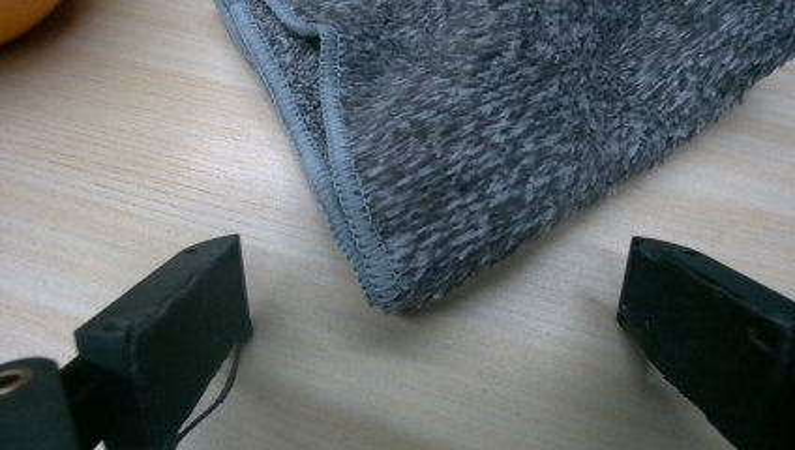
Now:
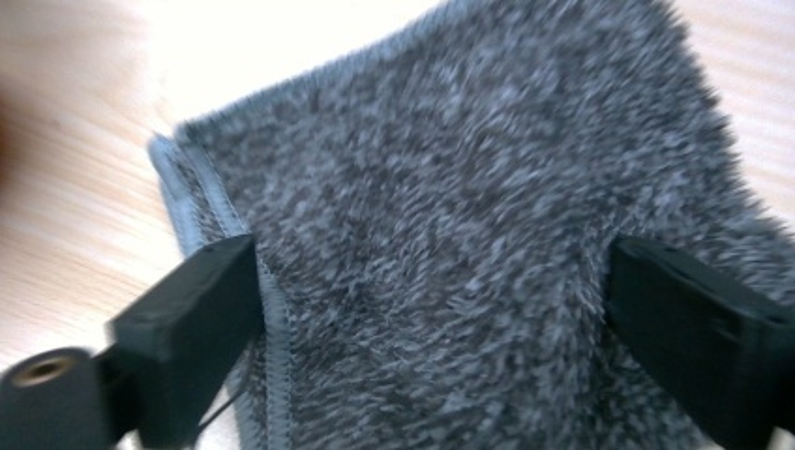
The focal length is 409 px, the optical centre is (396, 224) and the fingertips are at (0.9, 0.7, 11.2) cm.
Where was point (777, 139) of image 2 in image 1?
out of view
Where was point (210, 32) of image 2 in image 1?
out of view
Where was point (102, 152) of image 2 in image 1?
[160, 0]
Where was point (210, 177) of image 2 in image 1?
out of view
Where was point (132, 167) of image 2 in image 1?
[186, 9]
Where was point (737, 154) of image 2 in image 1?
out of view
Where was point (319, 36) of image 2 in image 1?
out of view
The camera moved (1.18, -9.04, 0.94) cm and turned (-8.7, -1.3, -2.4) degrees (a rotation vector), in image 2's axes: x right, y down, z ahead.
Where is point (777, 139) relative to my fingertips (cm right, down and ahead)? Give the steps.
Same point in image 1: out of view, so can't triangulate
Depth by eye ~ 13.4 cm
Right of the camera = (x - centre x) * depth / focal length = (777 - 396) * 13.4 / 409 = 12.5 cm
Down from the camera = (y - centre y) * depth / focal length = (139 - 224) * 13.4 / 409 = -2.8 cm
Offset = (right, down, depth) - fingertips = (12.5, -2.8, 13.4) - (0.9, 0.7, 11.2) = (11.6, -3.5, 2.2) cm
Is that point where the fingertips would close? no
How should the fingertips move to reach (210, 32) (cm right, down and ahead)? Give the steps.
Same point in image 1: out of view, so can't triangulate
Depth by eye ~ 15.1 cm
Right of the camera = (x - centre x) * depth / focal length = (210 - 396) * 15.1 / 409 = -6.9 cm
Down from the camera = (y - centre y) * depth / focal length = (32 - 224) * 15.1 / 409 = -7.1 cm
Offset = (right, down, depth) - fingertips = (-6.9, -7.1, 15.1) - (0.9, 0.7, 11.2) = (-7.8, -7.8, 3.9) cm
Is that point where the fingertips would close? no
